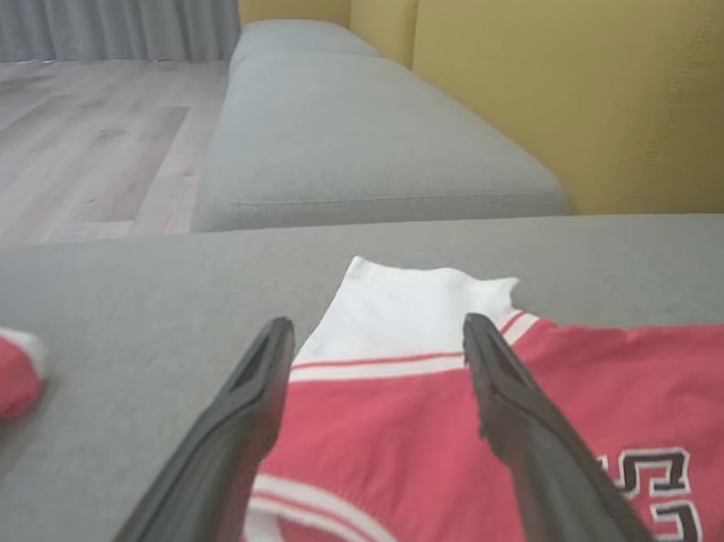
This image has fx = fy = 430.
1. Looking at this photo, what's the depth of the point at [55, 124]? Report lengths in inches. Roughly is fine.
It's 75 in away.
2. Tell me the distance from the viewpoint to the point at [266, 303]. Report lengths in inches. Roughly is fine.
The point at [266, 303] sits about 12 in away.
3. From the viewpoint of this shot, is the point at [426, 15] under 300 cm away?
yes
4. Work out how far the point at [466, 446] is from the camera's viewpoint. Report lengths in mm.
Roughly 210 mm from the viewpoint.
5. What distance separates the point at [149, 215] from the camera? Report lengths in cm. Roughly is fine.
Looks like 125 cm.
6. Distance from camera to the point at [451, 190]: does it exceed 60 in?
no
